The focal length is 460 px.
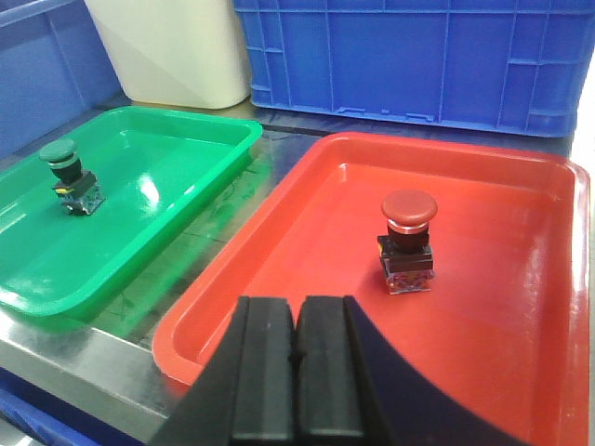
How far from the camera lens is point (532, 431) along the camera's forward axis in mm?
256

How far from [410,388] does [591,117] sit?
554 mm

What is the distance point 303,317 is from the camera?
0.103m

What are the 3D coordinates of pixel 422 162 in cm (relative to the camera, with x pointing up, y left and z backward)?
(4.8, -12.8, -47.0)

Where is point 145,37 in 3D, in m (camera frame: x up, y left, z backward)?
(0.237, 0.211, -0.636)

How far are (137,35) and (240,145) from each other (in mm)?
264

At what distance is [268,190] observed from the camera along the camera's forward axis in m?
0.490

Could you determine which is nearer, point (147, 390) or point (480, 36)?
point (147, 390)

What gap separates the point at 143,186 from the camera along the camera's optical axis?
528 mm

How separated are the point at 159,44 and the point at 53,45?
162mm

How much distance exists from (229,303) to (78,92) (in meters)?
0.521

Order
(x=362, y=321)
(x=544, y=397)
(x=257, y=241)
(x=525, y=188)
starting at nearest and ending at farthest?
(x=362, y=321)
(x=544, y=397)
(x=257, y=241)
(x=525, y=188)

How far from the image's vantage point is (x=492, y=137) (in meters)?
0.518

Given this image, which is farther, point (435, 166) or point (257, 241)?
point (435, 166)

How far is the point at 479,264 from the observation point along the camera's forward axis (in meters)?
0.366

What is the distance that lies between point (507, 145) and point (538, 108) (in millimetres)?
48

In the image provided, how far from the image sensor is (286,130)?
597 millimetres

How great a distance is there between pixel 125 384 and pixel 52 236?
235mm

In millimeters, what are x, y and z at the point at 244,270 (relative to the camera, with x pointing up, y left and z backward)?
(-51, 45, -377)

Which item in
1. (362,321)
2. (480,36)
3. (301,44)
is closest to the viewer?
(362,321)

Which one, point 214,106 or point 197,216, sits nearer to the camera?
point 197,216

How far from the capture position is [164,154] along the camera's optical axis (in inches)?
22.96

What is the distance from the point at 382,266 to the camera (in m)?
0.351
